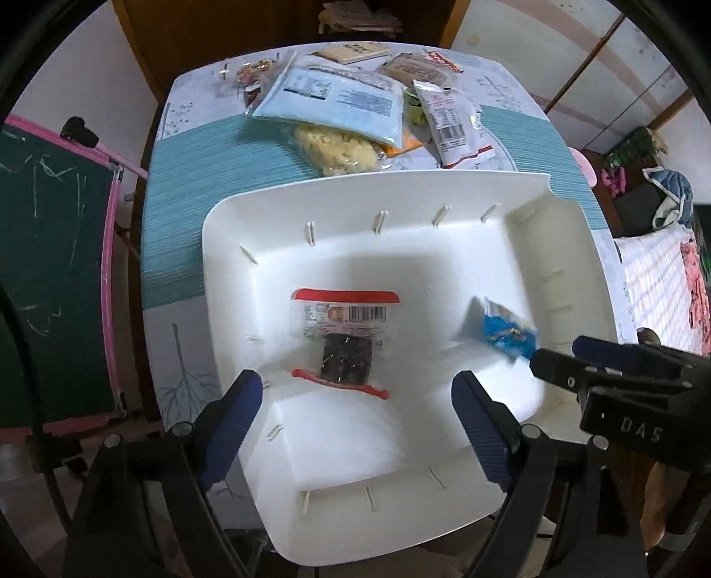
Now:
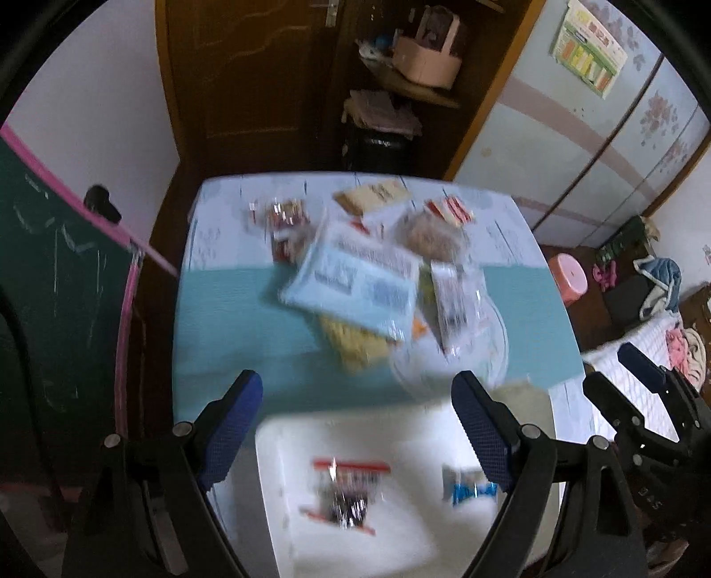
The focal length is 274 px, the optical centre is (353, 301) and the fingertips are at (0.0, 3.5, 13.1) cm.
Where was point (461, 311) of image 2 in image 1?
[455, 120]
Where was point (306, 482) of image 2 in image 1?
[288, 322]
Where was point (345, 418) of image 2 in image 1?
[332, 223]
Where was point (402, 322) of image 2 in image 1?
[388, 123]
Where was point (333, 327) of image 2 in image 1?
[310, 138]
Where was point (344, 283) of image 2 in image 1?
[317, 92]
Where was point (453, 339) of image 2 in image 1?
[452, 150]
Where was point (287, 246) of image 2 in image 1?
[259, 93]
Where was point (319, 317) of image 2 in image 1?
[294, 132]
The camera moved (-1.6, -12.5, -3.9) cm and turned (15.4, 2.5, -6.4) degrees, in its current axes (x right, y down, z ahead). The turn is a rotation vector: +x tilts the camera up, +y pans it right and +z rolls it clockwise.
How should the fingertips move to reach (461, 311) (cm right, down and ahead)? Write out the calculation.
Match in image 1: (455, 120)
Lens distortion: too large to triangulate
Estimated depth ≈ 32.2 cm
Right of the camera ≈ 13.4 cm
Down from the camera ≈ 1.1 cm
Offset = (right, down, depth) − fingertips = (13.4, 1.1, 32.2) − (0.0, 3.5, 13.1) = (13.4, -2.4, 19.1) cm
If I closed now, would that point be between the fingertips? no
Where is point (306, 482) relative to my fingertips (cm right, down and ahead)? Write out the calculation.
Match in image 1: (288, 322)
Lens distortion: too large to triangulate
Estimated depth ≈ 24.4 cm
Right of the camera ≈ -5.0 cm
Down from the camera ≈ 19.3 cm
Offset = (right, down, depth) − fingertips = (-5.0, 19.3, 24.4) − (0.0, 3.5, 13.1) = (-5.0, 15.8, 11.3) cm
If I closed now, would that point be between the fingertips? no
